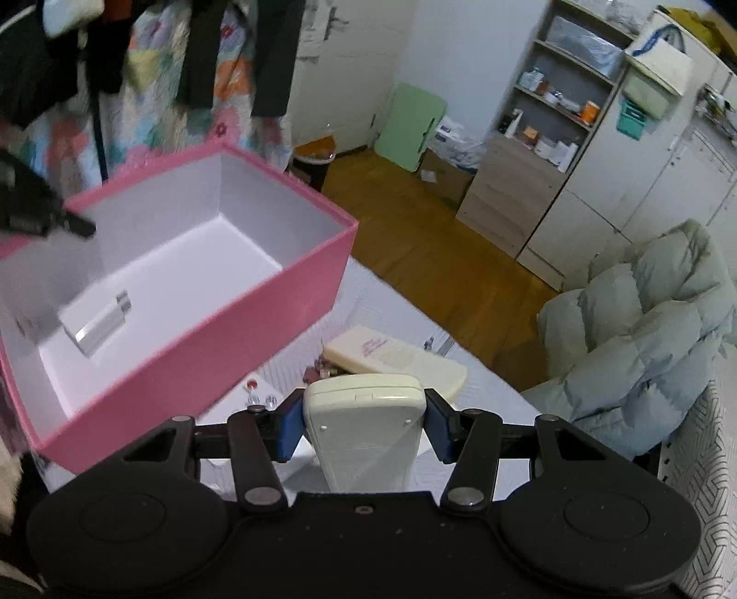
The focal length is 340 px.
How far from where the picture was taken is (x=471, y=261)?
69.22 inches

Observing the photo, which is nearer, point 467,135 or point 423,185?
point 467,135

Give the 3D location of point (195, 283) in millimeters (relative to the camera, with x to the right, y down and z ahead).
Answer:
(-177, -40, 331)

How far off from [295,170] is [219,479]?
1.601m

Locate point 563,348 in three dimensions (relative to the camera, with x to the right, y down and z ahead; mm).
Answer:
(536, 73, 811)

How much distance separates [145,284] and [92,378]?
0.391 feet

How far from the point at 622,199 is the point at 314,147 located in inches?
62.03

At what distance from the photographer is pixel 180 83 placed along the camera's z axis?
0.691 m

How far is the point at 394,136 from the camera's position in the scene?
220.5cm

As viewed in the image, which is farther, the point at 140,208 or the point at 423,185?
the point at 423,185

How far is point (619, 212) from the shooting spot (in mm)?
1339

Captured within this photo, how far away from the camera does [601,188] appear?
4.409 feet

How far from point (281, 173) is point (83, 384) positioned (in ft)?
0.892

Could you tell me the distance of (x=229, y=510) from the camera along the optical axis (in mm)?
53

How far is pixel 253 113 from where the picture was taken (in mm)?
764

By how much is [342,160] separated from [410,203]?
0.584 metres

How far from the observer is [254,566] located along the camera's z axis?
0.131ft

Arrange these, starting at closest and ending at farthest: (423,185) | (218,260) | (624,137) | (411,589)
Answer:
(411,589) < (218,260) < (624,137) < (423,185)

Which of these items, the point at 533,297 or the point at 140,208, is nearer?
the point at 140,208

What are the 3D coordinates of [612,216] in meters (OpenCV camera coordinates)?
(1.290, -0.543, 1.378)

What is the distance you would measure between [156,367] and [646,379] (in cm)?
78.6

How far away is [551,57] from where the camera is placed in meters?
1.236

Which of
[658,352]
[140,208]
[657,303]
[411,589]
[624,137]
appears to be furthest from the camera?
[624,137]
